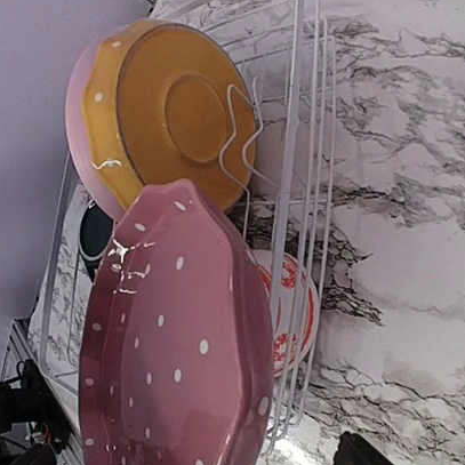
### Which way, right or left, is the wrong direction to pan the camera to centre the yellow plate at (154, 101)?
Right

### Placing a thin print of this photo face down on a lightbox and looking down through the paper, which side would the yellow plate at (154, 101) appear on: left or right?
Right

